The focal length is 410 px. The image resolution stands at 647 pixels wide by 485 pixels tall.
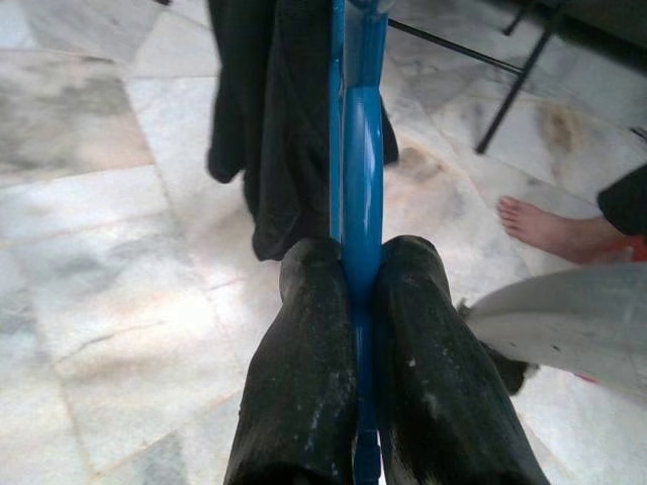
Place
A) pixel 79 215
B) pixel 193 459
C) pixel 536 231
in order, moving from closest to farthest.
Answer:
pixel 193 459
pixel 79 215
pixel 536 231

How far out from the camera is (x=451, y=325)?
64 millimetres

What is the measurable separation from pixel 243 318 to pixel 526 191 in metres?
0.68

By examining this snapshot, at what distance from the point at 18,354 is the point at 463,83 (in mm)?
1067

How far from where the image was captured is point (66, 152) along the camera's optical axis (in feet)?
2.63

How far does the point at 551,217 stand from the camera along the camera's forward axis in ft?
2.94

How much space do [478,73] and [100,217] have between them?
92.5 centimetres

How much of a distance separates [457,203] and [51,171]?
0.82m

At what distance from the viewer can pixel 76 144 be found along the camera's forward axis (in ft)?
2.65

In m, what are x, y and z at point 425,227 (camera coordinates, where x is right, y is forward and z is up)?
(0.208, 0.854, 0.027)

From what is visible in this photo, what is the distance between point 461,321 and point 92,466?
740mm

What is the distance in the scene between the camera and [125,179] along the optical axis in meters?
0.79

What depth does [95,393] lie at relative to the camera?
0.65 meters

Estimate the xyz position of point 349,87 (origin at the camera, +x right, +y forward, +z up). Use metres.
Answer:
(0.005, 0.085, 0.032)

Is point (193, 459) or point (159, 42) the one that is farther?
point (159, 42)

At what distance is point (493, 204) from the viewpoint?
35.33 inches

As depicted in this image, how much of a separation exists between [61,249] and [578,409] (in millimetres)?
1016

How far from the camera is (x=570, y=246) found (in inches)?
34.69

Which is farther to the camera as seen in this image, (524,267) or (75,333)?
(524,267)

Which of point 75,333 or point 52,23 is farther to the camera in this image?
point 52,23

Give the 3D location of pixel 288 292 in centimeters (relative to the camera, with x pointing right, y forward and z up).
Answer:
(-0.7, 7.9, -1.0)

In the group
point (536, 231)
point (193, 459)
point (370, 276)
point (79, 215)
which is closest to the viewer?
point (370, 276)

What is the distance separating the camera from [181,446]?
0.64 meters
